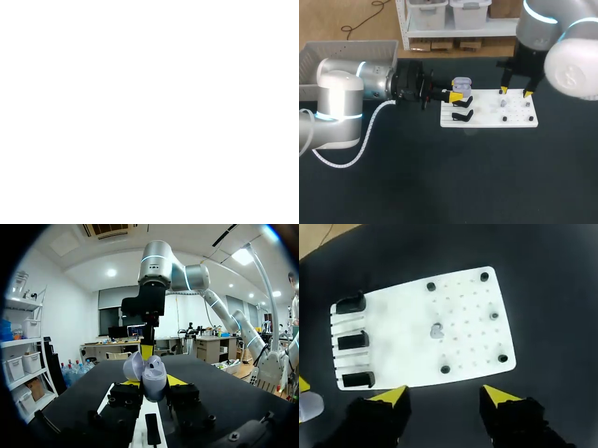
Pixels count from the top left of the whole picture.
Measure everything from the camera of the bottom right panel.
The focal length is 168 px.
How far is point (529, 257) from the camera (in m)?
0.245
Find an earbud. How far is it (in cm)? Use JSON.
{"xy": [437, 331], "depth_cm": 22.2}
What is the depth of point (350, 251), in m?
0.276
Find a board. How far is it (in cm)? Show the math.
Position in the image: (469, 342)
Opposite edges: (408, 282), (429, 385)
Span in the image = sqrt((429 - 408)**2 + (385 - 282)**2) = 105 px
Real span ~ 15.9 cm
Distance from the camera = focal length * real span / span in the image = 168 * 15.9 / 105 = 25.4 cm
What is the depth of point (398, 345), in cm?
23.8
